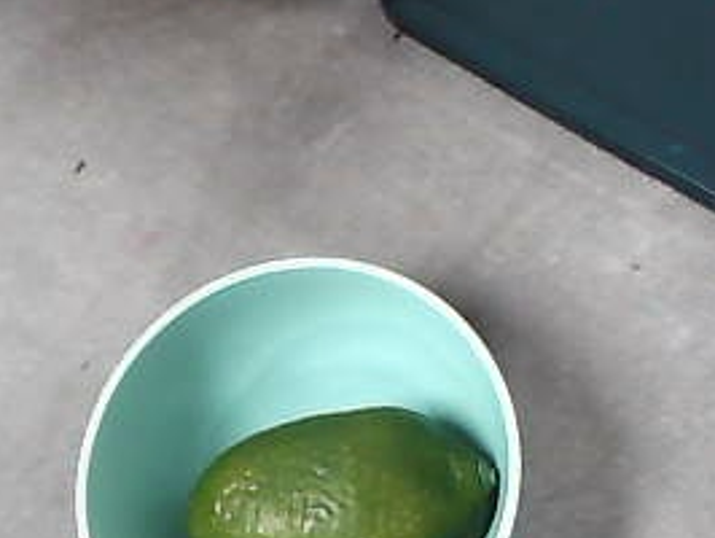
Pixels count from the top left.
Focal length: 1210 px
What's the distance to point (592, 44) from the camera position?
15.8 in

What's the distance from my viewpoint to point (404, 420)?
12.7 in

Roughly how far is point (200, 170) from point (162, 165) in the actual scene?
0.6 in

How far does point (95, 111) lie from the point of view of this shot?
17.4 in

What distance separates point (627, 138) from the camera?
15.0 in

Estimate how far from the lens point (162, 165) is.
16.8 in

Length of the straight line joining point (592, 44) and point (95, 111)?
6.9 in

How much is the distance from point (627, 138) to point (404, 420)?
4.8 in

